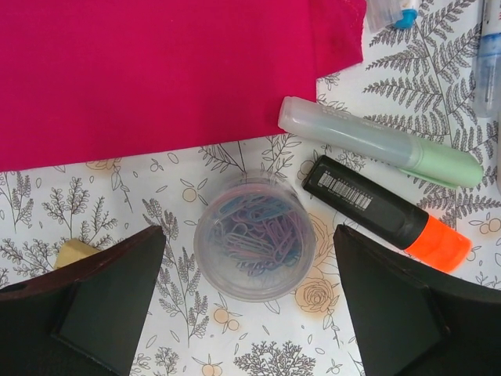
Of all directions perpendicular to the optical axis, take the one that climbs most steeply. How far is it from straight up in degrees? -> Approximately 78 deg.
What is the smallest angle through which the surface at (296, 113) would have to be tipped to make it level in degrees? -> Approximately 28 deg.
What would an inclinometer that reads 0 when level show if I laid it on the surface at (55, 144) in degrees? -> Approximately 2 deg.
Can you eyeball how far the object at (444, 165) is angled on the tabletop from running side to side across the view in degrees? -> Approximately 17 deg.
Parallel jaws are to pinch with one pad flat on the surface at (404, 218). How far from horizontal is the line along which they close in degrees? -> Approximately 78 deg.
